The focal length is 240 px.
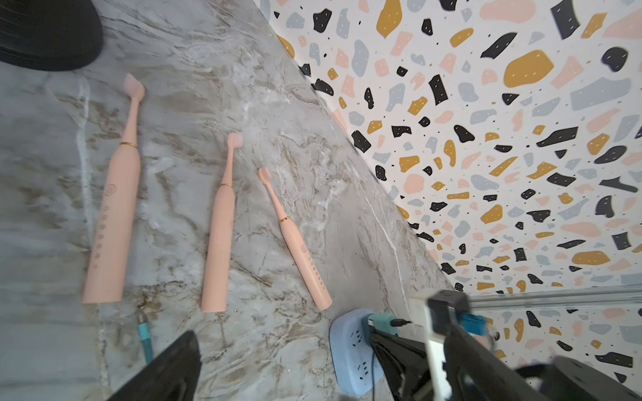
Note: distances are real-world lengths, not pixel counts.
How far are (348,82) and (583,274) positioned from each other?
2.507 ft

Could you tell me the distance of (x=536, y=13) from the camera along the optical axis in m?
0.38

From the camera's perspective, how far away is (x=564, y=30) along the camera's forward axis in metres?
0.39

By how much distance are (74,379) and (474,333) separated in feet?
1.04

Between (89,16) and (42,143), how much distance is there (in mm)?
137

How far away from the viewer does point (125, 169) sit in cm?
22.2

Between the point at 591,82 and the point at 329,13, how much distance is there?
1.516 feet

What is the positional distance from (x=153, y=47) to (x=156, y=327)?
0.30m

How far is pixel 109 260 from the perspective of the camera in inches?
7.68

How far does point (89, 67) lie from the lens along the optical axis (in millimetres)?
243

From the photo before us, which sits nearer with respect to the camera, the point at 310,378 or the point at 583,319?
the point at 310,378

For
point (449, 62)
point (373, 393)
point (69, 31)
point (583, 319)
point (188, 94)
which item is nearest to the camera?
point (69, 31)

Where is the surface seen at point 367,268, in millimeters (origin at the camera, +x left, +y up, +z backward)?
(-93, -127, -482)

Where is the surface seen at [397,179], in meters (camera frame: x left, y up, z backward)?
(-0.202, 0.051, -0.646)

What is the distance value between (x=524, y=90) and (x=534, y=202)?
25.9 cm

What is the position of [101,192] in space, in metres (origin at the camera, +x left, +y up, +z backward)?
(0.202, 0.006, -0.221)

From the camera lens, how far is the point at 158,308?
226 millimetres

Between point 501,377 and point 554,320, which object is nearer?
point 501,377

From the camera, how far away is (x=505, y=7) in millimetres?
388

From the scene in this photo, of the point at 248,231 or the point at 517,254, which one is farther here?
the point at 517,254

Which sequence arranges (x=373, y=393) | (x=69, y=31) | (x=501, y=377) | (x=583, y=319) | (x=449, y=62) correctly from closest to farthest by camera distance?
(x=501, y=377) < (x=69, y=31) < (x=373, y=393) < (x=449, y=62) < (x=583, y=319)

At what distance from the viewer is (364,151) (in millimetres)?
625

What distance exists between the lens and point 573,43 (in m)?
0.39
